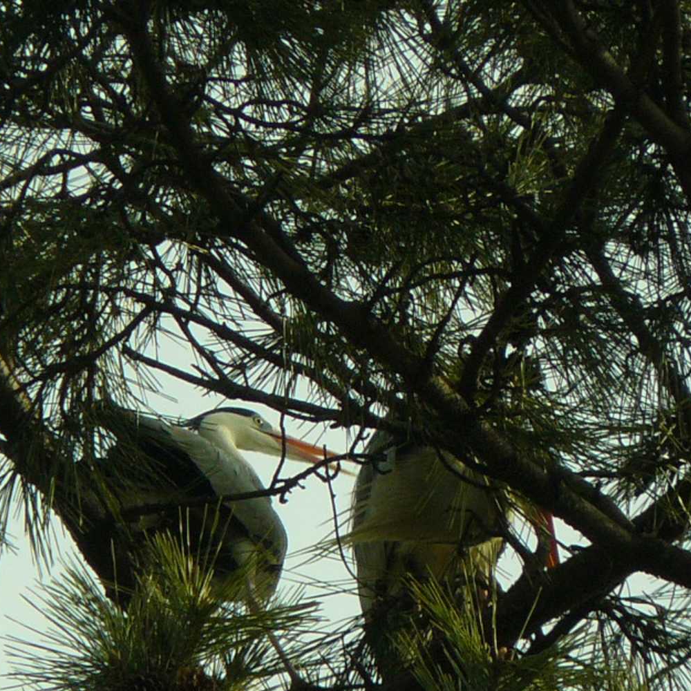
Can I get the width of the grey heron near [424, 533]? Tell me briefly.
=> I'd put it at 0.29 meters.
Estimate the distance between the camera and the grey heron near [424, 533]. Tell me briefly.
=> Estimated at 3.53 meters.
